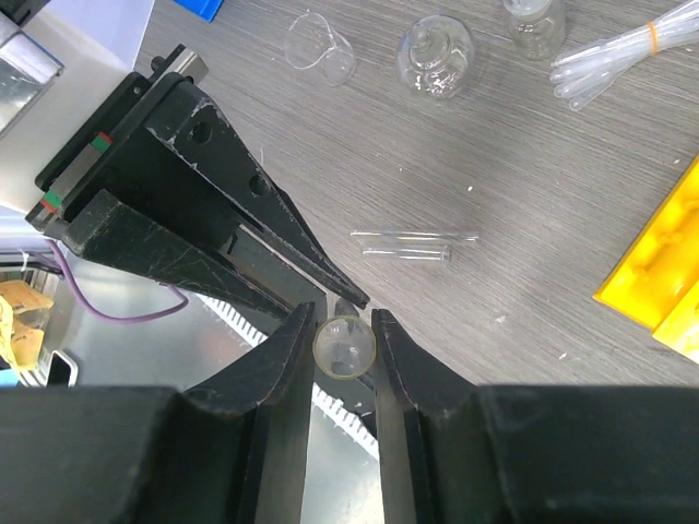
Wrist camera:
For this image, determine the depth of the spot at [599, 265].

About 386 mm

Checking: how far is the spot at [152, 283] from my camera right now?

About 684 mm

Order the spot at [138, 376] and the spot at [291, 391] by distance to the camera: which is closest?

The spot at [291, 391]

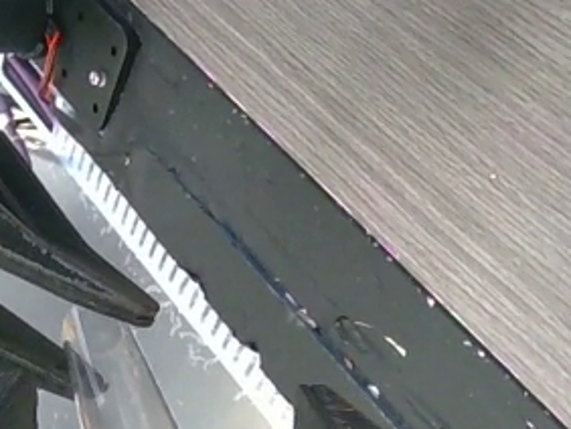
For this image, determine the depth of the spot at [365, 213].

About 372 mm

Checking: how far is the spot at [256, 201] from my camera right now?

About 418 mm

Order the spot at [37, 280] and the spot at [420, 237] by distance to the camera: which is closest?

The spot at [37, 280]

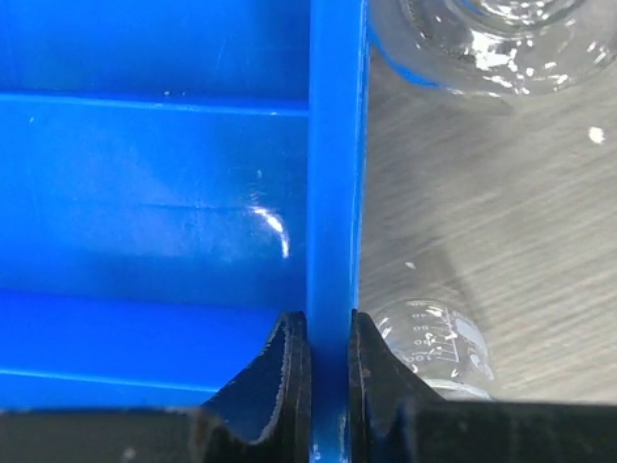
For this image, determine the depth of the spot at [128, 143].

About 195 mm

Checking: how far is the spot at [59, 366] from my camera right now?

About 191 mm

